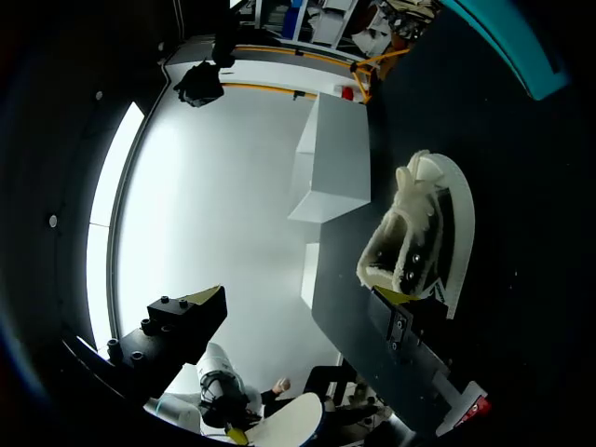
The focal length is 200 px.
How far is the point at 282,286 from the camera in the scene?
1.576m

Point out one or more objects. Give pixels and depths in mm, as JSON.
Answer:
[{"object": "white box", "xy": [340, 173], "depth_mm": 416}, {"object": "white shoe", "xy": [417, 244], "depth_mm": 163}]

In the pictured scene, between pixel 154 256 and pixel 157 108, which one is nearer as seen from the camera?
pixel 154 256

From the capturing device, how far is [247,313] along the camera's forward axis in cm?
150.4

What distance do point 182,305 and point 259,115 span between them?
6.488 feet

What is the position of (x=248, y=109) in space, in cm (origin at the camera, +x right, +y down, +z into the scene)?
(-51.3, -111.3, 169.5)

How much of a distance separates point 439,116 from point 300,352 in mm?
1915

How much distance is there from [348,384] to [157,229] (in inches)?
92.94

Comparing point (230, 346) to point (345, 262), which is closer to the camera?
point (345, 262)

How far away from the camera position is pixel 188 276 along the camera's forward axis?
1458 mm

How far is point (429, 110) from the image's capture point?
0.748 ft

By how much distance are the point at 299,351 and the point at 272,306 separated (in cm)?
53.0

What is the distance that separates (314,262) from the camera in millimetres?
1347

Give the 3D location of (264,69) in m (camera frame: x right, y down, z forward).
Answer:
(-0.384, -1.637, 1.639)

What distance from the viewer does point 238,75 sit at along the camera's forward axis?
1.706 m

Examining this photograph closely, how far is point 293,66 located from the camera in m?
1.600

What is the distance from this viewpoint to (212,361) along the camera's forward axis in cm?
36.5

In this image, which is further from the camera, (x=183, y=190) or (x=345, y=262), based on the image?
(x=183, y=190)
